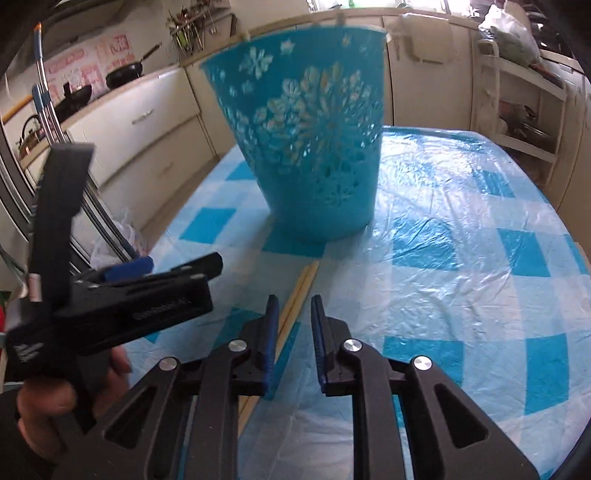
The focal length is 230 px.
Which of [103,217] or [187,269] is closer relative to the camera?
[187,269]

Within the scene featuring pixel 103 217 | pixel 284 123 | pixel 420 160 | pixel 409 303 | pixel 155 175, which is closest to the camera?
pixel 284 123

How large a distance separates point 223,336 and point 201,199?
7.95 inches

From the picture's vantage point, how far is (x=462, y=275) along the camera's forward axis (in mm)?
137

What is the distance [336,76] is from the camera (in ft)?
0.302

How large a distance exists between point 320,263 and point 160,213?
1.229 m

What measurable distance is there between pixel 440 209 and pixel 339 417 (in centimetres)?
19.7

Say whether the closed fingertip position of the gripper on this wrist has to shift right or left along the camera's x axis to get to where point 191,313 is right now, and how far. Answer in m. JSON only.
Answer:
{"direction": "left", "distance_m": 0.052}

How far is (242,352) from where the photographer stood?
7.5 cm

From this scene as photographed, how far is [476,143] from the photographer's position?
254mm

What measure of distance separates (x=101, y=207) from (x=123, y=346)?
0.458 m

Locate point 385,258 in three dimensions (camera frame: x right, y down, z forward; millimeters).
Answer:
(70, 9, 166)

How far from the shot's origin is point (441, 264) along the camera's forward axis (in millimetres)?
149

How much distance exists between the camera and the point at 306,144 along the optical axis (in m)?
0.124

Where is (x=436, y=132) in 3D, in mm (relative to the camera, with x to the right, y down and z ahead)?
(238, -194, 291)

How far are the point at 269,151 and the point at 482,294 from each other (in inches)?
7.08

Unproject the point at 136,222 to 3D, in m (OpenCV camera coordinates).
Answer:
(-0.820, -0.129, 0.958)

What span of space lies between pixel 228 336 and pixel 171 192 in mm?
1263

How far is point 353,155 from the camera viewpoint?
5.29 inches

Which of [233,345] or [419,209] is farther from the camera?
[419,209]

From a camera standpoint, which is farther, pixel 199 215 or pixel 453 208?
pixel 199 215

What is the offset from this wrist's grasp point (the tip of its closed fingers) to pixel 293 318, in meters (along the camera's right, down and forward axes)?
(-0.002, 0.011, 0.018)

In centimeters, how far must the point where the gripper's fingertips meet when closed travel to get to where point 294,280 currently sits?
4.4

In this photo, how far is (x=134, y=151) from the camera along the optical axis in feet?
2.702

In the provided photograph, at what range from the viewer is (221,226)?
23.6cm

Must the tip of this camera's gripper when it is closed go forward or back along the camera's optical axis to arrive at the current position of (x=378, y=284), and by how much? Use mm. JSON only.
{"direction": "forward", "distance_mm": 24}

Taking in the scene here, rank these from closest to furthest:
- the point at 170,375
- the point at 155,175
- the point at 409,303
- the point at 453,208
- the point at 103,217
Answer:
the point at 170,375 → the point at 409,303 → the point at 453,208 → the point at 103,217 → the point at 155,175
